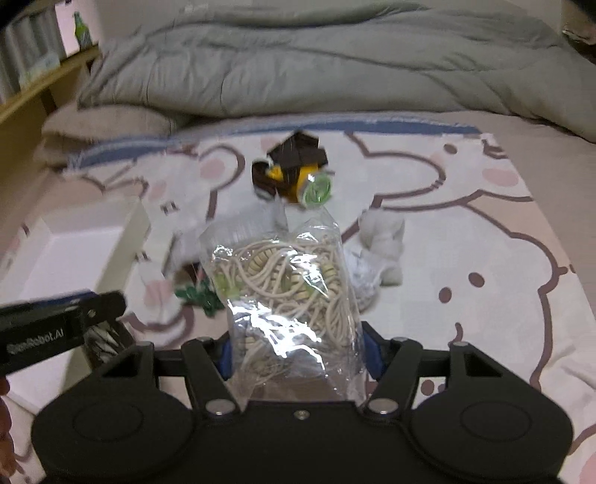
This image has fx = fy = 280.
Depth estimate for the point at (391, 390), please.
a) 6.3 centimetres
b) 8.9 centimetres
a)
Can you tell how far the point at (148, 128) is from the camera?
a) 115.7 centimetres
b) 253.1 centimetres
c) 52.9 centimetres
c)
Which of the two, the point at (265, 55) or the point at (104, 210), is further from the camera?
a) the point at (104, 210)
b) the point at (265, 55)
b)
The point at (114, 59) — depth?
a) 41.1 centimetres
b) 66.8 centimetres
a)
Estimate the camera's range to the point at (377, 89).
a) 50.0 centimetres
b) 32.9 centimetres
a)
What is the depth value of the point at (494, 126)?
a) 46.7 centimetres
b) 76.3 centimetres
a)
